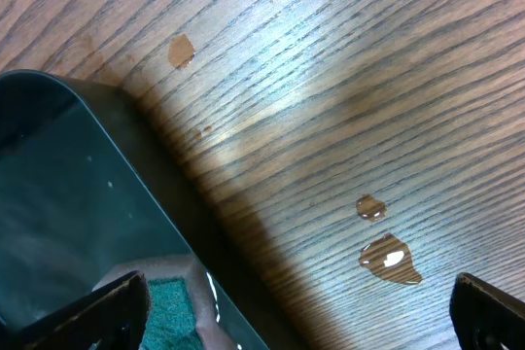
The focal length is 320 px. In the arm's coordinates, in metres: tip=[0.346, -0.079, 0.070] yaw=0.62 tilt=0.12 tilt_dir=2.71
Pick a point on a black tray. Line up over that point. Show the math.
Black tray: at (69, 175)
Going straight down, the gripper lands at: (308, 193)
Gap right in the picture ~ -0.131 m
Gap up in the picture ~ 0.008 m
Picture right, in the arm's axes = (cos(yaw), sin(yaw)) = (cos(0.62), sin(0.62)) = (0.814, 0.581)
Picture up, in the arm's axes = (-sin(yaw), cos(yaw)) = (-0.581, 0.814)
Move = gap right * picture right + gap up * picture up = -0.131 * (0.814, 0.581) + 0.008 * (-0.581, 0.814) = (-0.111, -0.070) m
New position = tip + move = (0.346, -0.079) + (-0.111, -0.070) = (0.235, -0.149) m
Distance to move = sqrt((-0.111)**2 + (-0.070)**2) = 0.131 m
Lined up to begin with (within 0.02 m)? 0.131 >= 0.02, so no
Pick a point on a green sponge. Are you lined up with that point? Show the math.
Green sponge: at (170, 303)
Going straight down, the gripper lands at: (308, 193)
Gap right in the picture ~ -0.068 m
Gap up in the picture ~ -0.051 m
Picture right, in the arm's axes = (cos(yaw), sin(yaw)) = (cos(0.62), sin(0.62)) = (0.814, 0.581)
Picture up, in the arm's axes = (-sin(yaw), cos(yaw)) = (-0.581, 0.814)
Move = gap right * picture right + gap up * picture up = -0.068 * (0.814, 0.581) + (-0.051) * (-0.581, 0.814) = (-0.026, -0.081) m
New position = tip + move = (0.346, -0.079) + (-0.026, -0.081) = (0.320, -0.160) m
Distance to move = sqrt((-0.026)**2 + (-0.081)**2) = 0.085 m
Lined up (within 0.02 m)? 0.085 >= 0.02, so no
